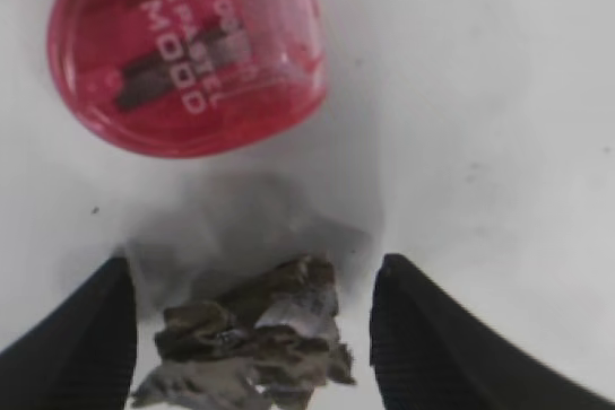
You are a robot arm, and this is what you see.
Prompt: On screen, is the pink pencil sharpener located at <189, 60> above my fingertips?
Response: yes

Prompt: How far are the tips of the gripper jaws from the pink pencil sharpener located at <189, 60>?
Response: around 5.6 cm

